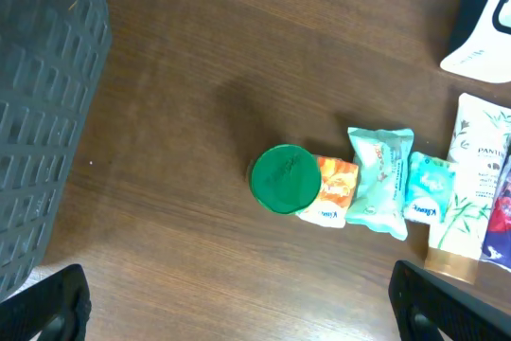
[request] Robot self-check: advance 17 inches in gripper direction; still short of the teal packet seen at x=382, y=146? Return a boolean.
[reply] False
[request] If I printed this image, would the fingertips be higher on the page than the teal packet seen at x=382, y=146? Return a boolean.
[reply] False
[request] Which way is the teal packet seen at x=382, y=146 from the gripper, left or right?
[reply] right
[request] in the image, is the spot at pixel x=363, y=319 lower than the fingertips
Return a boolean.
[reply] True
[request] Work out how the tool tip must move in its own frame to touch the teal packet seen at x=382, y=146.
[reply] Right by 6.1 inches, down by 2.0 inches and forward by 9.6 inches
